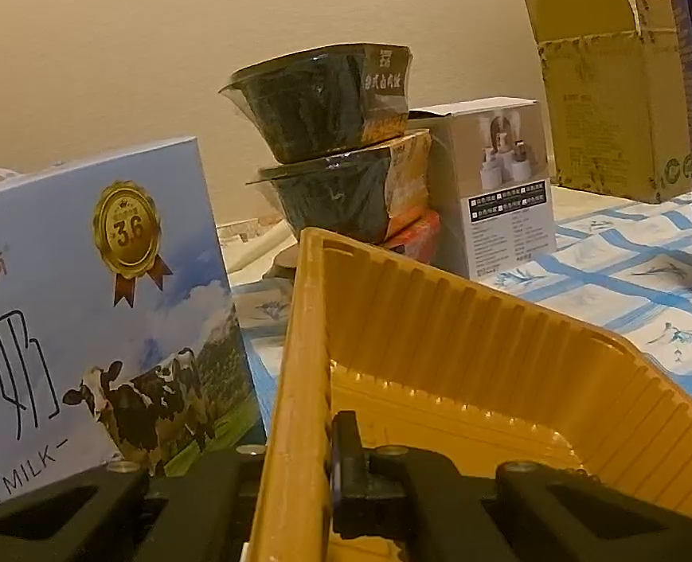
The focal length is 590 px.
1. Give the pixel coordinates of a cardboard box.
(605, 91)
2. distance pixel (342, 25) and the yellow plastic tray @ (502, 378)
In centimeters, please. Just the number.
96.6
